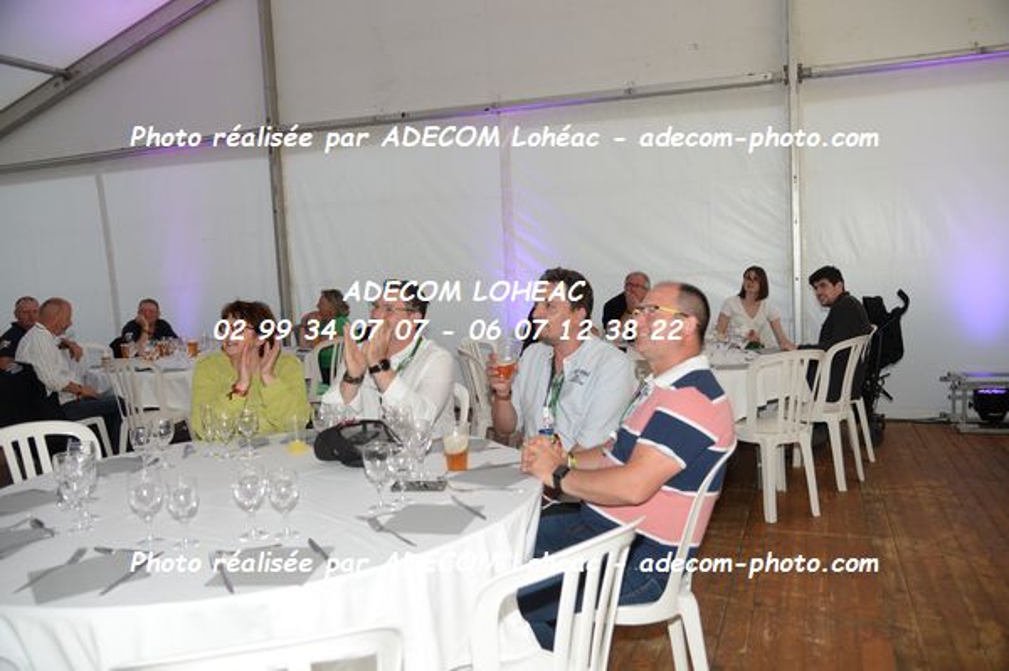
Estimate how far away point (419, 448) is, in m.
2.414
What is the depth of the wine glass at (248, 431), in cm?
256.6
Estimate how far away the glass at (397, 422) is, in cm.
247.0
